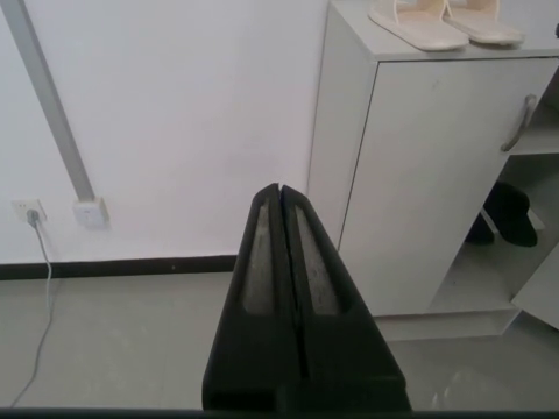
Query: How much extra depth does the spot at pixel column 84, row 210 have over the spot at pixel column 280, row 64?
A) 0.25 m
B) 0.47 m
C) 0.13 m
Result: C) 0.13 m
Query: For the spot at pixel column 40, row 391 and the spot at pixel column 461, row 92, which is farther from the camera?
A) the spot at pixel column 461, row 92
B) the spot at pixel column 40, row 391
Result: B) the spot at pixel column 40, row 391
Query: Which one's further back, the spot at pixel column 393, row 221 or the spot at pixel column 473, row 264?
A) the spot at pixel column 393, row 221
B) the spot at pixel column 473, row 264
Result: B) the spot at pixel column 473, row 264
